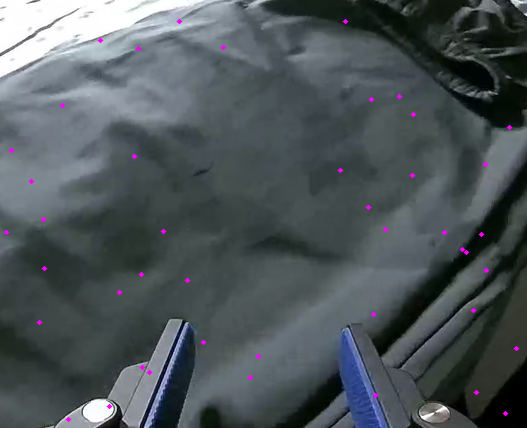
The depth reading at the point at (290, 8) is 242 millimetres.
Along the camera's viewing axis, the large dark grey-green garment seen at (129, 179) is 172 millimetres out.
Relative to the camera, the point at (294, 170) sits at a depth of 180 millimetres.
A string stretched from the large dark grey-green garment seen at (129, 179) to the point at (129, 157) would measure 12 millimetres.
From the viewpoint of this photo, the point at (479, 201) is 168 millimetres away.
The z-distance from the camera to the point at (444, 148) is 188 millimetres.
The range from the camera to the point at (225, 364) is 136 millimetres.
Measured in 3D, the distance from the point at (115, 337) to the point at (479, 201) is 160 millimetres.
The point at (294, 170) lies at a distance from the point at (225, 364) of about 87 millimetres.
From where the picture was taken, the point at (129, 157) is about 178 millimetres away.
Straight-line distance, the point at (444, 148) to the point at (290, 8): 132 millimetres.
